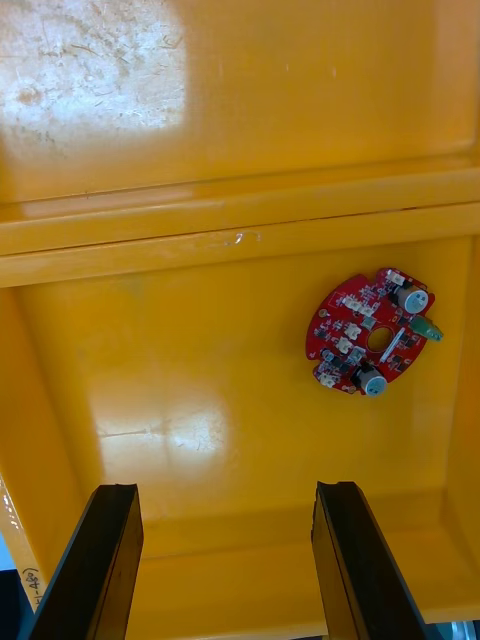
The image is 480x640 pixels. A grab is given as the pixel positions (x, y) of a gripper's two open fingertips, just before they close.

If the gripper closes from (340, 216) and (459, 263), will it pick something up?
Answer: No

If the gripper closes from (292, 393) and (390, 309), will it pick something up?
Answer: No

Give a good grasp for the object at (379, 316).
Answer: [[277, 354], [385, 395]]

